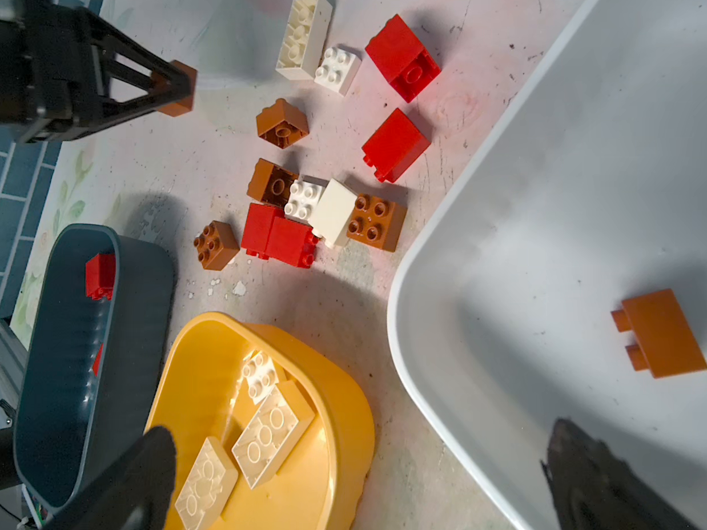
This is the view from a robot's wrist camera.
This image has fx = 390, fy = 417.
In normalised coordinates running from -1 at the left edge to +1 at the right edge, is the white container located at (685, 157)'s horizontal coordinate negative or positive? positive
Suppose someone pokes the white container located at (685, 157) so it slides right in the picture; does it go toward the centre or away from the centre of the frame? away from the centre
